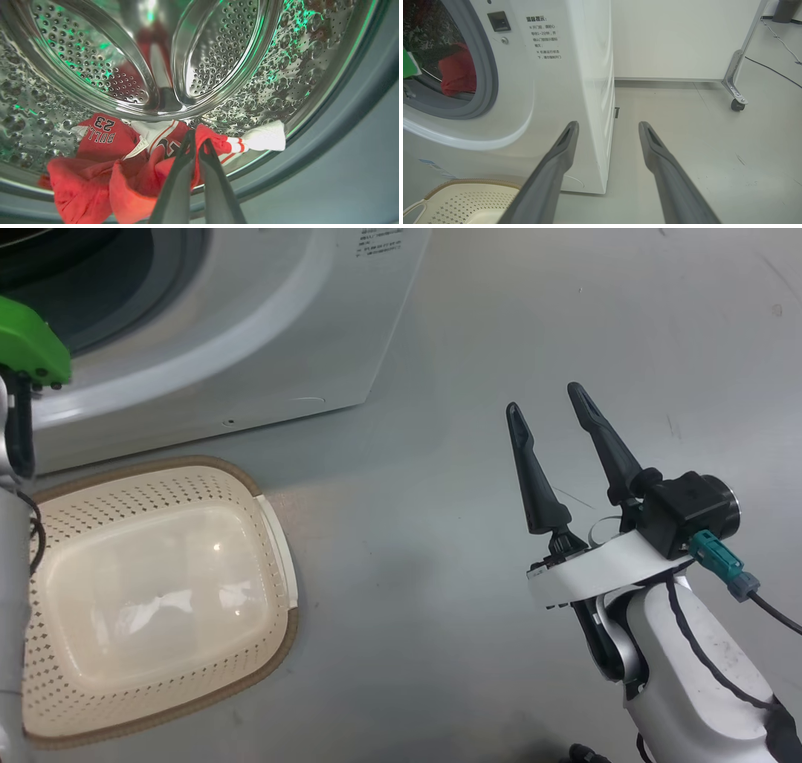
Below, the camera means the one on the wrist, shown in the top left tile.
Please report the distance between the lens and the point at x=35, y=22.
Approximately 24.3 centimeters.
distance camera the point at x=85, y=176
14.2 centimeters.
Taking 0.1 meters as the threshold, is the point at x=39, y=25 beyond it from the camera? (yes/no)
yes
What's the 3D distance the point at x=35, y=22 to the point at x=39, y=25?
0.7 centimeters
